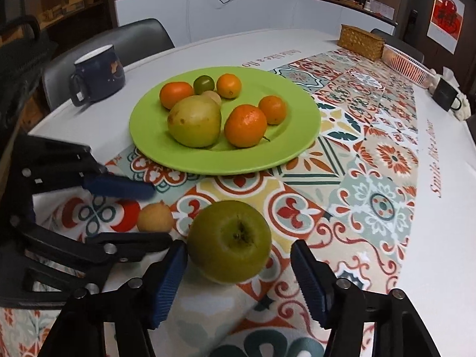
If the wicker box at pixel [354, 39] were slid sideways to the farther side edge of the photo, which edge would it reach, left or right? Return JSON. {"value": "left"}
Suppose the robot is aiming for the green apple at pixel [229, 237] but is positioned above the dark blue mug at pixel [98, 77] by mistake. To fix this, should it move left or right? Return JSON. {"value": "right"}
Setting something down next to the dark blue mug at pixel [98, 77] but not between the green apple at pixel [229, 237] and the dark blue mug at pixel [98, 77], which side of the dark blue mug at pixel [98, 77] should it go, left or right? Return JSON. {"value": "left"}
